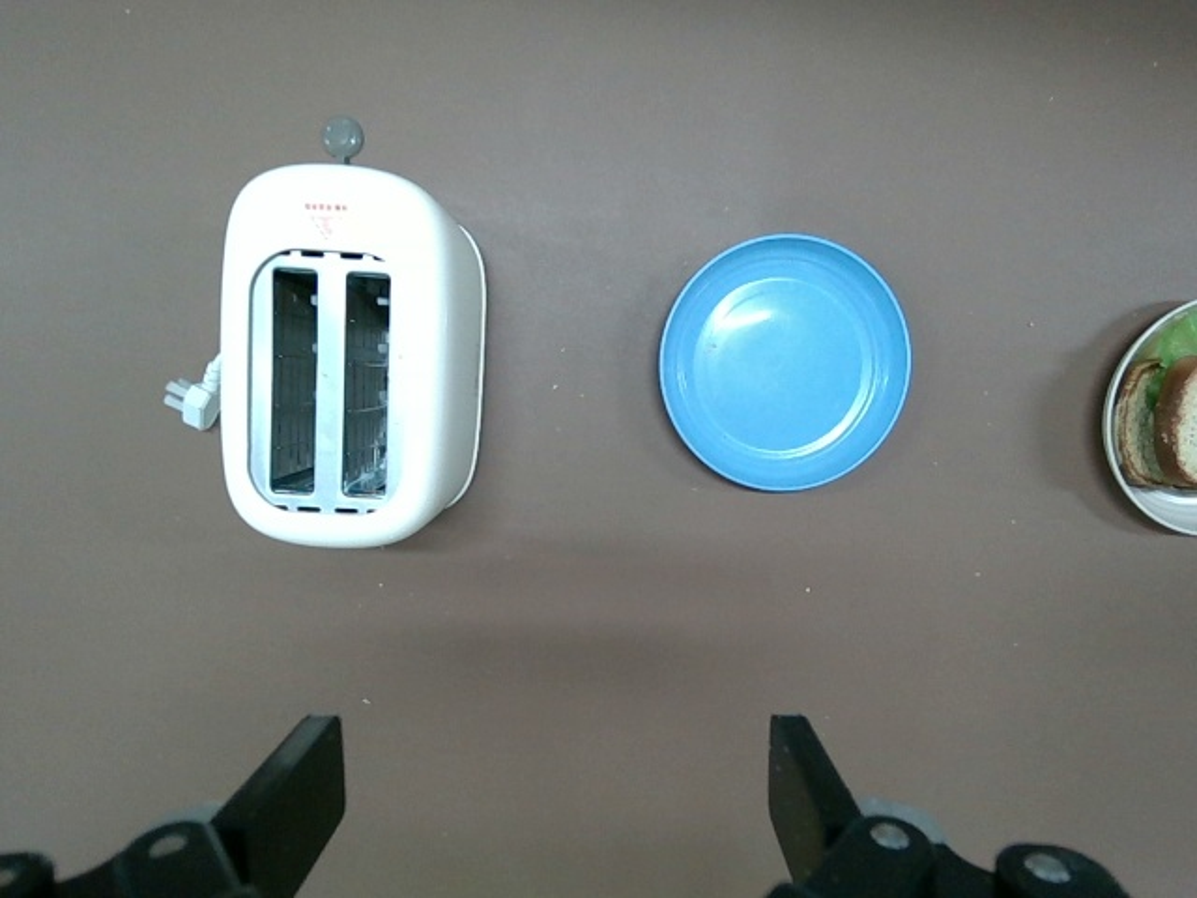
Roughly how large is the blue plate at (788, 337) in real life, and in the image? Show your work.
True span ≈ 19.9 cm
Edges: (785, 234), (785, 491)
Span in the image = 491 − 234 = 257 px
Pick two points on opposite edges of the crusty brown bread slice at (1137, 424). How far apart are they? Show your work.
True span ≈ 9.9 cm
Edges: (1134, 366), (1142, 485)
Span in the image = √((1142 − 1134)² + (485 − 366)²) = 119 px
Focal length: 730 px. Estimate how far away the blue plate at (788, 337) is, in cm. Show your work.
Distance from the camera = focal length × true span ÷ span in the image = 730 × 19.9 ÷ 257 = 56.5 cm
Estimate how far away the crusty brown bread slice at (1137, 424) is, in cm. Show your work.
Distance from the camera = focal length × true span ÷ span in the image = 730 × 9.9 ÷ 119 = 60.7 cm
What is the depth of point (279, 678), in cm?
59.5
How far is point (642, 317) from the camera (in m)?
0.576
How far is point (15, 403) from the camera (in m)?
0.562
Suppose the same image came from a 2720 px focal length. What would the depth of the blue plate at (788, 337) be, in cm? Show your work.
Distance from the camera = focal length × true span ÷ span in the image = 2720 × 19.9 ÷ 257 = 210.6 cm
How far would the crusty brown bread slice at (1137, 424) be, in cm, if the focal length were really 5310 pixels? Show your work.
Distance from the camera = focal length × true span ÷ span in the image = 5310 × 9.9 ÷ 119 = 441.8 cm
